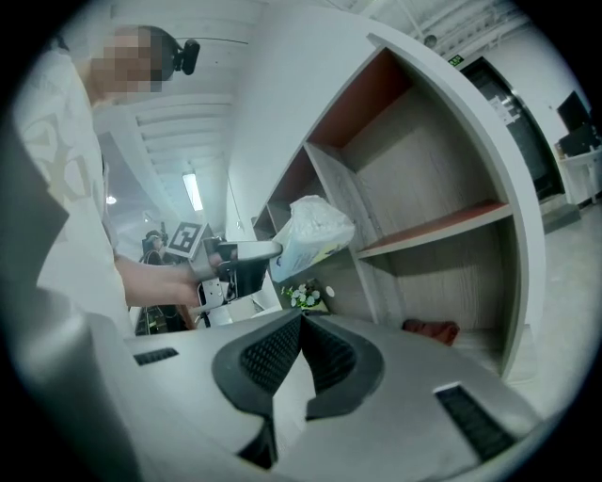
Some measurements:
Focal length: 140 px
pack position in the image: (310,233)
